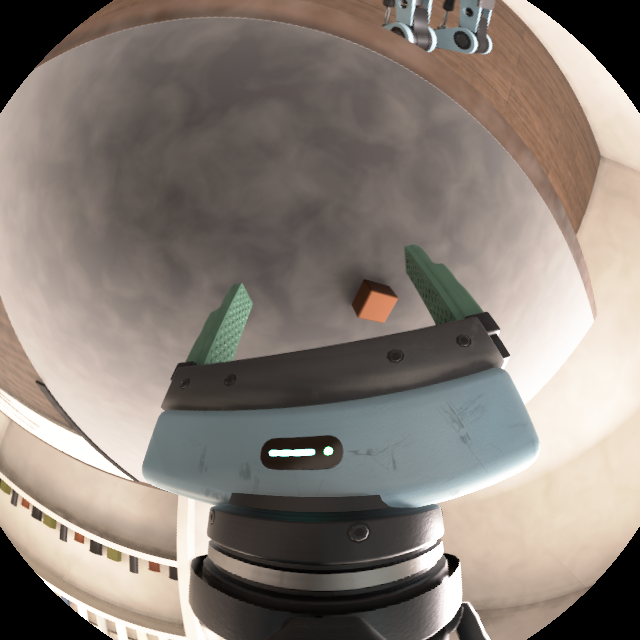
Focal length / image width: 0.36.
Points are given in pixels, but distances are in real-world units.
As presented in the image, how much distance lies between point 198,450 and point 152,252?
0.175 meters

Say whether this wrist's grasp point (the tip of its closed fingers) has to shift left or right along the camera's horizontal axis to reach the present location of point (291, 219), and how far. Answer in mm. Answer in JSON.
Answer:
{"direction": "left", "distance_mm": 23}

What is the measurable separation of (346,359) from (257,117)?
16.2 centimetres

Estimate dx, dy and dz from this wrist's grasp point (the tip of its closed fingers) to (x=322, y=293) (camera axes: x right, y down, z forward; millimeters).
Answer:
(0, 6, 55)

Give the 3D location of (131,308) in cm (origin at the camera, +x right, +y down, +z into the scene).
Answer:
(-19.0, -1.2, 17.6)

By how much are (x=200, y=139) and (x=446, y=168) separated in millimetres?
193

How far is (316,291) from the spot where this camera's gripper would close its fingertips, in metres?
0.053

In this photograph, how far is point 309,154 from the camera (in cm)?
13.1

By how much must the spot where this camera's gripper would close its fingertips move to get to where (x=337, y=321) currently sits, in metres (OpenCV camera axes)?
(0.015, 0.031, 0.077)

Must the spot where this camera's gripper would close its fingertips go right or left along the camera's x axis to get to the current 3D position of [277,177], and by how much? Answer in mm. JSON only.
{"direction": "left", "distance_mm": 32}

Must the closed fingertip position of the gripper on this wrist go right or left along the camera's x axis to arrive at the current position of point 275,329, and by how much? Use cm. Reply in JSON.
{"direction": "left", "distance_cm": 4.6}

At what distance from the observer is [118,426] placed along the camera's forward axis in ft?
1.034

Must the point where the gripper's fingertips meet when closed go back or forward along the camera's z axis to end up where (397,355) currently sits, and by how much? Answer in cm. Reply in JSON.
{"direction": "back", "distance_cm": 9.1}

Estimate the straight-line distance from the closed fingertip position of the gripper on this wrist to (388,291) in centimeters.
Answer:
7.4

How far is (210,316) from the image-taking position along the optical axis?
0.127 meters

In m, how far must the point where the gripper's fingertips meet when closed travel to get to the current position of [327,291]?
0.055

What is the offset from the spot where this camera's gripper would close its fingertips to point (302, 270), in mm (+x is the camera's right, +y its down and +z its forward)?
(-17, -12, 38)

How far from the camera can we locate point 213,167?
0.408 ft

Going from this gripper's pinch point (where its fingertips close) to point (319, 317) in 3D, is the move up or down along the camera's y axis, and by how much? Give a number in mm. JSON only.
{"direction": "down", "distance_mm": 27}

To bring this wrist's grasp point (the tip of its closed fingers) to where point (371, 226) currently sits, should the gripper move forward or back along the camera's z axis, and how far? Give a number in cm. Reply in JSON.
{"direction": "forward", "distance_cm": 2.2}
